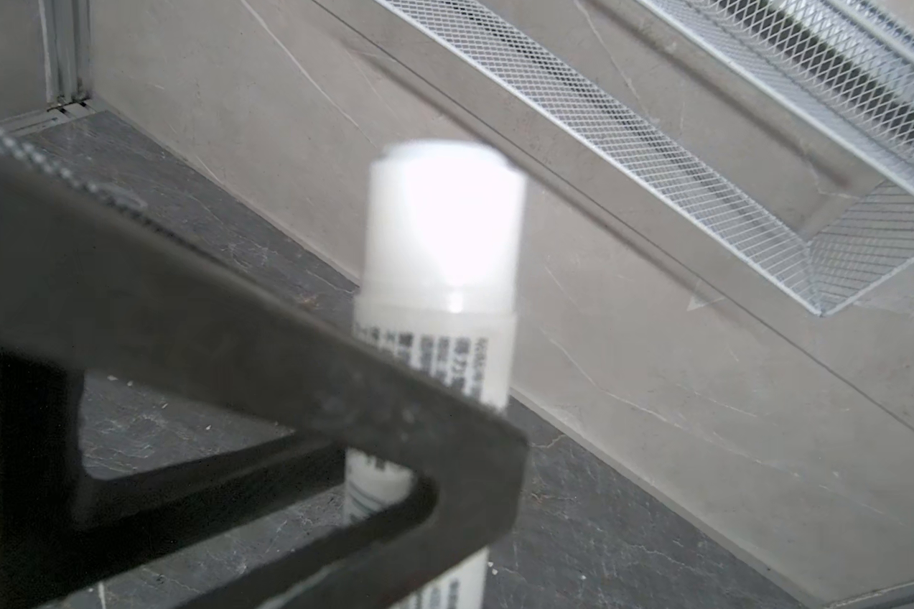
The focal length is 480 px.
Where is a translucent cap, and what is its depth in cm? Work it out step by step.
Position in the image: (447, 192)
Opposite edges: (436, 309), (451, 141)
Size in pixels = sqrt((451 - 436)^2 + (309 - 141)^2) = 169 px
True size ≈ 2.1 cm
Distance = focal length * true size / size in pixels = 480 * 2.1 / 169 = 6.0 cm
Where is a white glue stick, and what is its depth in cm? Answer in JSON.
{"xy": [437, 287], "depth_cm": 6.4}
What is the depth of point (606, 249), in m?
0.500
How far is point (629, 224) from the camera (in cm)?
48.0
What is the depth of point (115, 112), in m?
0.608
